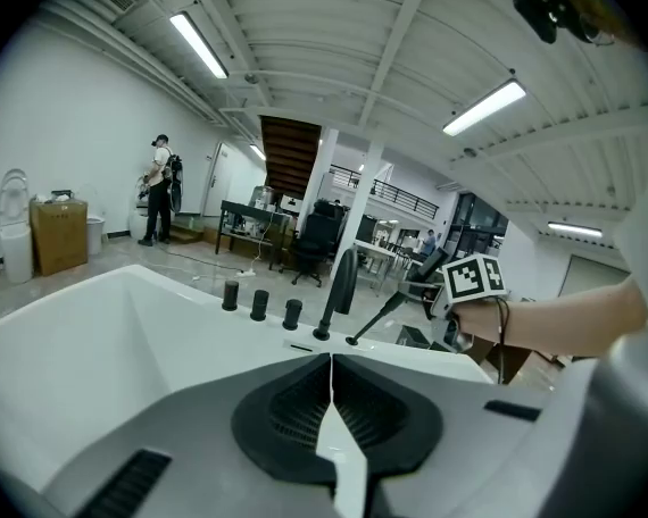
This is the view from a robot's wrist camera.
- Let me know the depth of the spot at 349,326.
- 1.7 meters
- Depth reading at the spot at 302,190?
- 4.7 meters
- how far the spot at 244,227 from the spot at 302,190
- 2.1 meters
